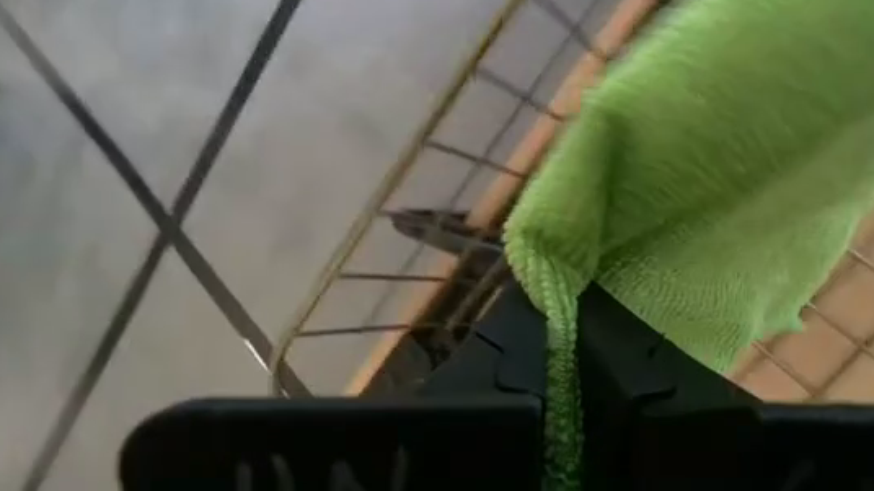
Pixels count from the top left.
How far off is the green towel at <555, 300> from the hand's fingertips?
Roughly 26 millimeters.
